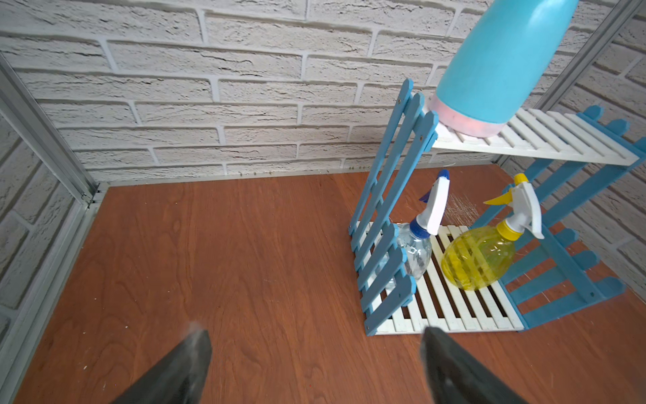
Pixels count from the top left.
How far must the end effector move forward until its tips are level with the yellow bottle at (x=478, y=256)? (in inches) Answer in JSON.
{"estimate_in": 9.8}

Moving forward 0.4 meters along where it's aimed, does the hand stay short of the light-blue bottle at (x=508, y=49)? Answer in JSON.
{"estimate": false}

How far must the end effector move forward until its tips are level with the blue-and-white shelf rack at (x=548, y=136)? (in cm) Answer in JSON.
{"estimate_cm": 22.3}

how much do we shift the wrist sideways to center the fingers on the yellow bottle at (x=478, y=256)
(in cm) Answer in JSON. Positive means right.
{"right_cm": 27.6}

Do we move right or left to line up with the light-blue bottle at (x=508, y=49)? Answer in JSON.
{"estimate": "right"}

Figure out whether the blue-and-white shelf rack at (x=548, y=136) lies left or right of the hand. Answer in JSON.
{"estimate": "right"}

